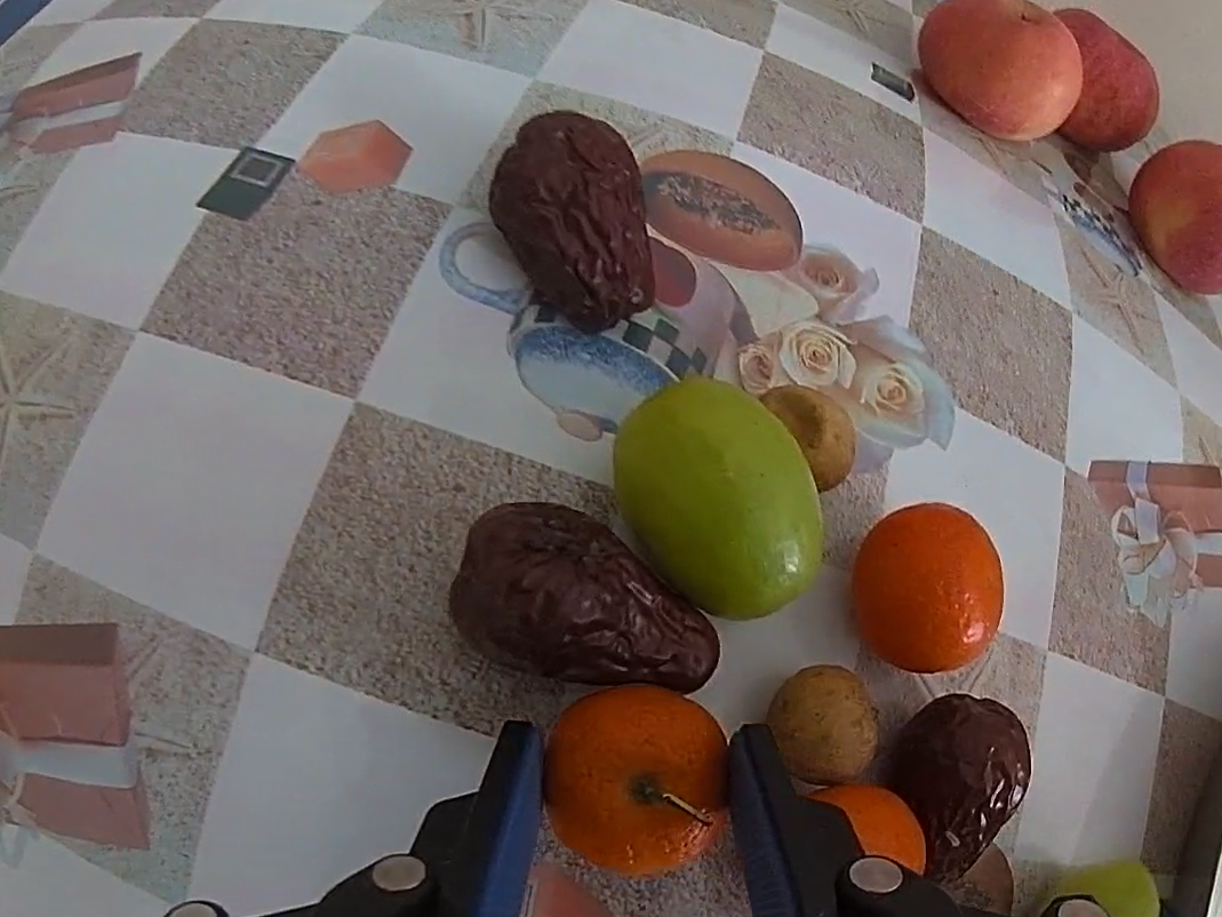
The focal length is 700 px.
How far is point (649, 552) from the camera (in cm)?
13.8
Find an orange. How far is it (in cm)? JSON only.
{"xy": [929, 569], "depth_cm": 13.9}
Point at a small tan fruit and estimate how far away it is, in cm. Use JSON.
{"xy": [821, 714], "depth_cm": 13.6}
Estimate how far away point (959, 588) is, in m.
0.14
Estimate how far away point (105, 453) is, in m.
0.13
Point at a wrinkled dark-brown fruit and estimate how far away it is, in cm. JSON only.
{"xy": [548, 590], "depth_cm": 12.3}
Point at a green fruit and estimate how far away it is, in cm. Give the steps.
Location: (713, 481)
Endpoints: (656, 394), (787, 602)
Size in the image = √((787 − 656)² + (602 − 394)²) = 246 px
Physical size ≈ 4.9 cm
Distance from the camera = focal length × physical size ÷ size in the image = 700 × 4.9 ÷ 246 = 13.9 cm
